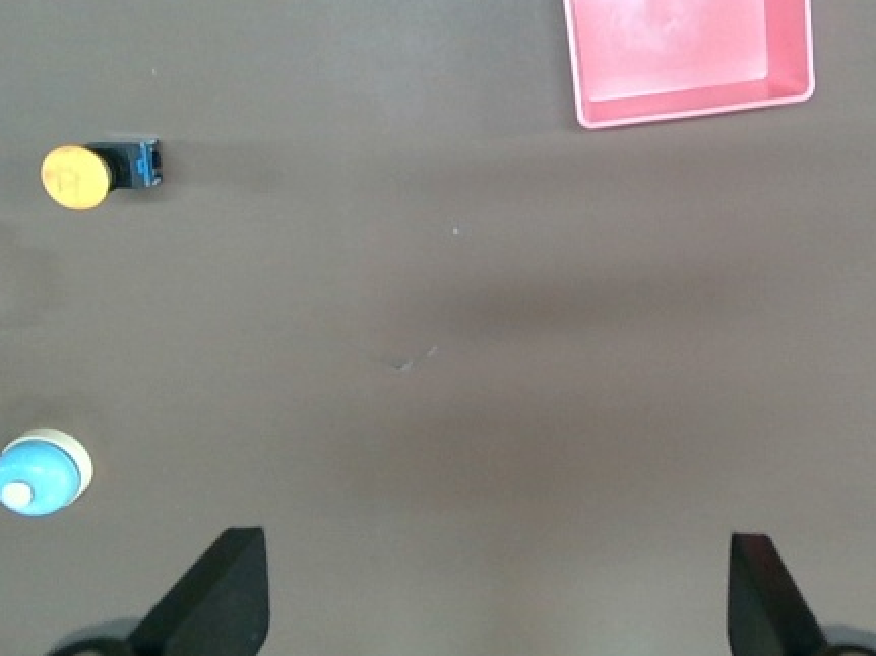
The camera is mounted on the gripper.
The planar move that aligns the end effector with the yellow button is 27.3 centimeters to the left and 8.0 centimeters up.
In the plane normal to the approach direction, the tool must move to align with the pink bin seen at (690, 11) by 10.2 centimeters to the right and 18.7 centimeters up.
